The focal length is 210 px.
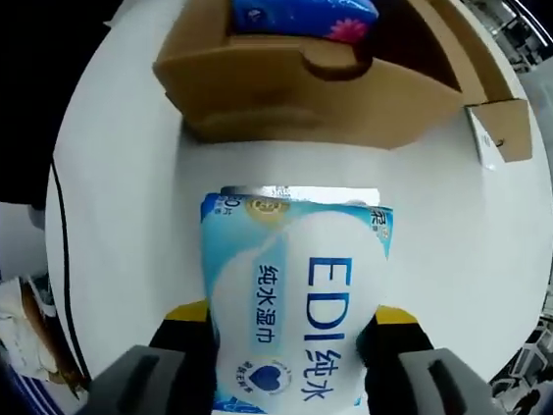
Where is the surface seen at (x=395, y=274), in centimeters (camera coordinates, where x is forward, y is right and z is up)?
(20.7, 14.1, -7.8)

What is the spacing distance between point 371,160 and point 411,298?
0.185m

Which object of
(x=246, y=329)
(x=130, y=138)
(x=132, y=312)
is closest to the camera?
(x=246, y=329)

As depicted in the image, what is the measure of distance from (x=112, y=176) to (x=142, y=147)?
5.7 centimetres

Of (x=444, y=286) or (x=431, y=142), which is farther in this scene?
(x=431, y=142)

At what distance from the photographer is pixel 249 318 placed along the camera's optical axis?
71 millimetres

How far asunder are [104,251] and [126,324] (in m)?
0.092

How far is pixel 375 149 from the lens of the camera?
244 mm

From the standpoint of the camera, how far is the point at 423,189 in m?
0.240

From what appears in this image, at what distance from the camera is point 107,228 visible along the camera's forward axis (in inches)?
7.49

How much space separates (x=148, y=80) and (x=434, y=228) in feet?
1.620

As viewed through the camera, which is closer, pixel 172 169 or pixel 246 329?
pixel 246 329

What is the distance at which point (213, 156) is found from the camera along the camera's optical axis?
0.221 m

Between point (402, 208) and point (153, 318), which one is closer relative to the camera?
point (153, 318)

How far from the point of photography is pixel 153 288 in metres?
0.182

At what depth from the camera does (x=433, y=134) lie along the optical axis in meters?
0.272

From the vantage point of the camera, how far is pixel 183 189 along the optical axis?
21.1 centimetres

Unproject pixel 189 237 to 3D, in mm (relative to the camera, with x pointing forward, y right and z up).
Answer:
(200, -90, -31)

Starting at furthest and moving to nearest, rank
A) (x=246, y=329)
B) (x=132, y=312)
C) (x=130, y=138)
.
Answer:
(x=130, y=138) → (x=132, y=312) → (x=246, y=329)

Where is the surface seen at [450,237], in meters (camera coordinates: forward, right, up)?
(0.228, 0.263, -0.043)

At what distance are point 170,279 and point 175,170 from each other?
0.398 feet

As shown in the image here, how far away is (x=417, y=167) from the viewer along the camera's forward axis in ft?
0.814

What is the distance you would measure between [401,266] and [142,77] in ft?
1.584
